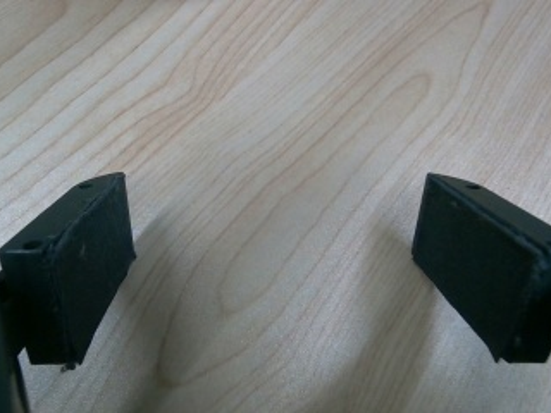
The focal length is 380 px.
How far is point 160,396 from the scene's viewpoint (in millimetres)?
87

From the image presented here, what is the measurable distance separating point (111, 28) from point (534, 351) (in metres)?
0.154

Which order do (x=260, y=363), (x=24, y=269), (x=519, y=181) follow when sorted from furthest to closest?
(x=519, y=181) → (x=260, y=363) → (x=24, y=269)

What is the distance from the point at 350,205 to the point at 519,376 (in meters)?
0.059

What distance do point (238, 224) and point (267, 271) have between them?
16 mm

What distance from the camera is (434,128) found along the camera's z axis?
0.413 feet

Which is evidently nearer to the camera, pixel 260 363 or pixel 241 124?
pixel 260 363

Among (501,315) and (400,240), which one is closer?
(501,315)

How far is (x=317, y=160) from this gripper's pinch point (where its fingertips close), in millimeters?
20

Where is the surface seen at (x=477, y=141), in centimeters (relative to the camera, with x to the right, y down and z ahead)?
(6.5, -2.1, 12.5)

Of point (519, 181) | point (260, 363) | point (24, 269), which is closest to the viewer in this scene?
point (24, 269)

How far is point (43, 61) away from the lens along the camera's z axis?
4.92 inches

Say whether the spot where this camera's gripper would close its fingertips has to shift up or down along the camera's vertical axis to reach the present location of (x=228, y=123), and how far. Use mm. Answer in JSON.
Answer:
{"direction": "up", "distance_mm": 29}

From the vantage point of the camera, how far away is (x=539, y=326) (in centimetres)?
6.6

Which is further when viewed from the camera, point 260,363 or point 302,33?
point 302,33

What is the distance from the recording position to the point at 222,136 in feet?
0.388

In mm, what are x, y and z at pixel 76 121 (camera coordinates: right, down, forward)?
(-64, -28, 116)

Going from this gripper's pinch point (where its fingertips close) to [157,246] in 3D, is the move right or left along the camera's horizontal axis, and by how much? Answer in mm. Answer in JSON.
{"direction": "left", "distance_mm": 35}

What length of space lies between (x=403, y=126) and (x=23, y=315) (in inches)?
4.56

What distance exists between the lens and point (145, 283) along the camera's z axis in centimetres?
9.8

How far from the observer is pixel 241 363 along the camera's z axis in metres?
0.092

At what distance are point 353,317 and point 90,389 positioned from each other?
6.8 centimetres

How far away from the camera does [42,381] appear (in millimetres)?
86

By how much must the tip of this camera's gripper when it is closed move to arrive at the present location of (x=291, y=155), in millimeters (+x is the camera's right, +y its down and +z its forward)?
(3, -18, 5)

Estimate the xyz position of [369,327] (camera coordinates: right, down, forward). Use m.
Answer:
(0.024, 0.031, 0.098)

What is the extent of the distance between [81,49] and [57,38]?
11 millimetres

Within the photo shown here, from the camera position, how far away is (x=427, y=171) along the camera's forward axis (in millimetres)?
119
